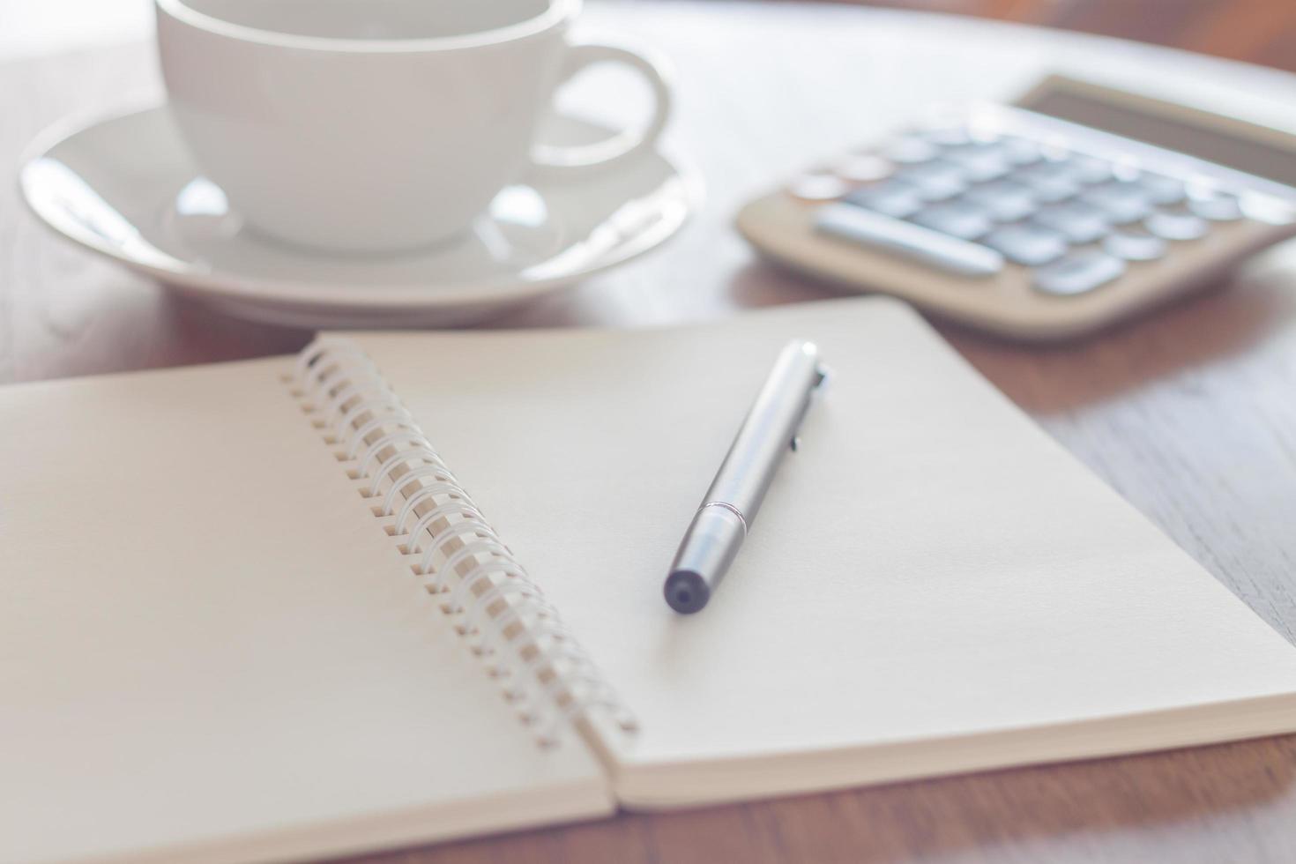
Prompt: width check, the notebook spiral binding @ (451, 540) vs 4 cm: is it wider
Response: no

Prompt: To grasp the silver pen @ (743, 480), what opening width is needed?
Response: 1.0 cm

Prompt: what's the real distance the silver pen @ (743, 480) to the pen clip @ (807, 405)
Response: 4.1 cm

